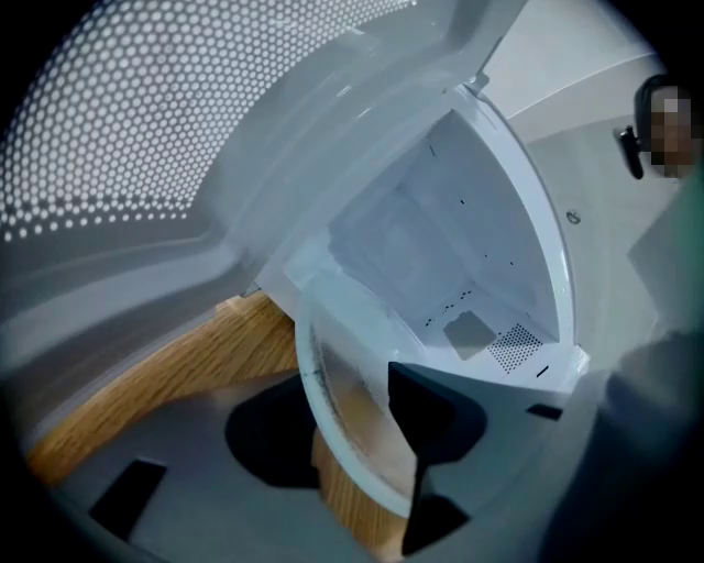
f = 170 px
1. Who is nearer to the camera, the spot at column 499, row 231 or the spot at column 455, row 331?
the spot at column 499, row 231
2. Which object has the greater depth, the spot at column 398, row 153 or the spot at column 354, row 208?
the spot at column 354, row 208
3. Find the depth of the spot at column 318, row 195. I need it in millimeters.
approx. 86 mm
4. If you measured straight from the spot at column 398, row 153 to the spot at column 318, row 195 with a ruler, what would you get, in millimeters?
approx. 69 mm
